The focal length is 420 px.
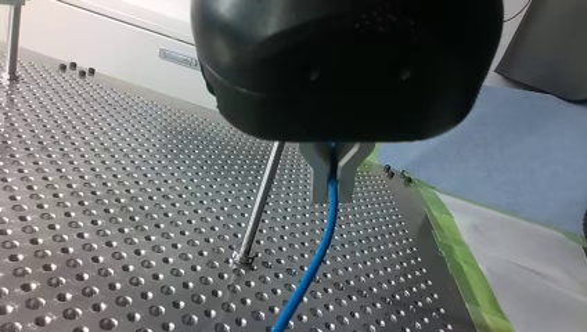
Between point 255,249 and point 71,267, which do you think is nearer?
point 71,267

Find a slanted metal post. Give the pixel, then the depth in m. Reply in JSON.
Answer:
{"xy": [259, 208], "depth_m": 0.309}

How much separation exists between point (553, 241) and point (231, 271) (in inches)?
22.69

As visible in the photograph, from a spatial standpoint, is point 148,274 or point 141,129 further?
point 141,129

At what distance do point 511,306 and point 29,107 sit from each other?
54.1cm

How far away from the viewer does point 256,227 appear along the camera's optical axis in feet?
1.037

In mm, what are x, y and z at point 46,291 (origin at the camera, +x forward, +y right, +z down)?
(236, -141, 63)

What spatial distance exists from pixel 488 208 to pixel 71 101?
25.36 inches

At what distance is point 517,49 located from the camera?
1.205m

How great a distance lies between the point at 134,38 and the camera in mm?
1098

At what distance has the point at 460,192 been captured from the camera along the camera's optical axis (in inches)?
33.53

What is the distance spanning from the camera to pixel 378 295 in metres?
0.341

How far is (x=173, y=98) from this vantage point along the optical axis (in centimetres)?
67.2

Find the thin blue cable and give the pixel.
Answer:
(314, 263)

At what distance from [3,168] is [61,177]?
0.137 ft

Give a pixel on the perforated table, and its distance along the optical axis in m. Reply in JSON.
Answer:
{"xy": [104, 228], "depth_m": 0.306}

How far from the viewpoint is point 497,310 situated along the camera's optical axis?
1.257 ft

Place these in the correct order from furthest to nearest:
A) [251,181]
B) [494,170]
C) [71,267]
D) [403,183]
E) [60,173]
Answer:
[494,170], [403,183], [251,181], [60,173], [71,267]

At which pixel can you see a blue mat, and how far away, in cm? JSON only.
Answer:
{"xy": [499, 151], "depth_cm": 94.6}

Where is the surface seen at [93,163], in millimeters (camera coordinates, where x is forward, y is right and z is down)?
(393, -191, -14)

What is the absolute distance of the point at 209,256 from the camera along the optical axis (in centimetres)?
31.5
